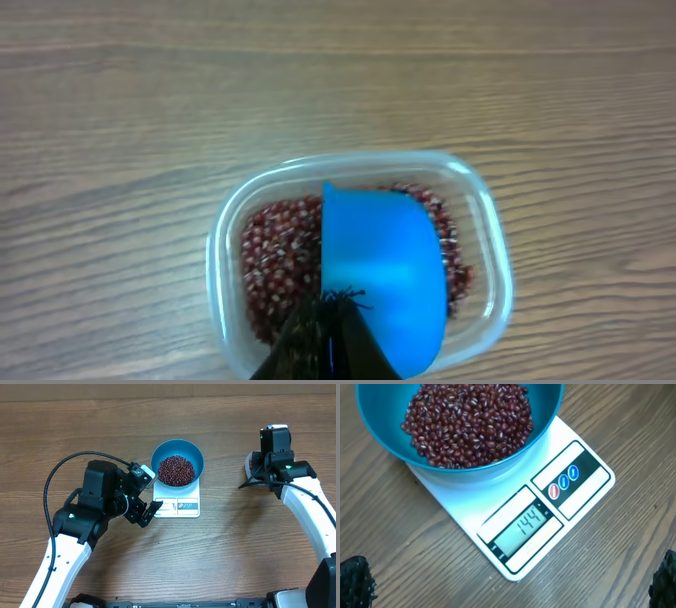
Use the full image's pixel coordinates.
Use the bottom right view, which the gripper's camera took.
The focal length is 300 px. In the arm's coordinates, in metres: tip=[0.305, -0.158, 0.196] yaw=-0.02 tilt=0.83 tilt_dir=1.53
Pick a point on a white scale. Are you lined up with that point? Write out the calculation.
White scale: pixel (586, 490)
Going straight down, the gripper lands at: (509, 580)
Error right in the picture ≈ 0.075 m
Error up in the picture ≈ 0.088 m
Picture right, in the arm's axes = (cos(yaw), sin(yaw)) = (cos(-0.02), sin(-0.02)) = (1.000, -0.020)
Picture up, in the arm's axes = (-sin(yaw), cos(yaw)) = (0.020, 1.000)
Move = error right × picture right + error up × picture up = 0.075 × (1.000, -0.020) + 0.088 × (0.020, 1.000) = (0.077, 0.086) m
New position = tip + move = (0.305, -0.158) + (0.077, 0.086) = (0.382, -0.072) m
Length of the move = √(0.077² + 0.086²) = 0.115 m
Lined up (within 0.02 m)? 0.115 ≥ 0.02, so no
